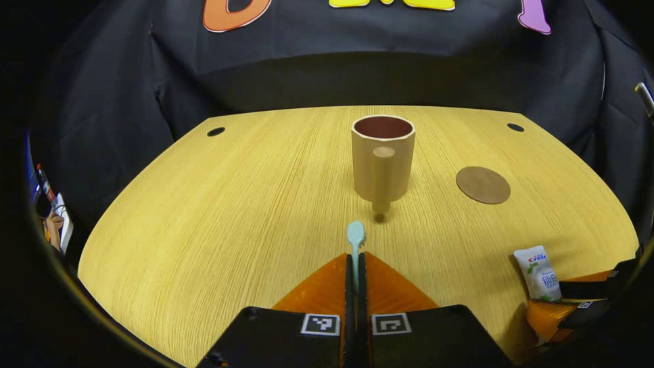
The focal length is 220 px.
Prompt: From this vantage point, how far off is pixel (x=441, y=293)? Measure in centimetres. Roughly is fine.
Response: 16 centimetres.

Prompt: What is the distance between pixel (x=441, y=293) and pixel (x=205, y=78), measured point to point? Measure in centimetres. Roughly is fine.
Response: 78 centimetres.

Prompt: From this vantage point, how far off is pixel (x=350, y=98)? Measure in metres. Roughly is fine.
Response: 0.54 metres.

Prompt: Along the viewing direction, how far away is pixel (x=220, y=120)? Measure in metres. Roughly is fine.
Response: 0.58 metres.

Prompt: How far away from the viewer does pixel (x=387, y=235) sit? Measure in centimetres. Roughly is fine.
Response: 23 centimetres.

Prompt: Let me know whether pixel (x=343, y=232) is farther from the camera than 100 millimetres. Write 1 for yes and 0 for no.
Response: 1

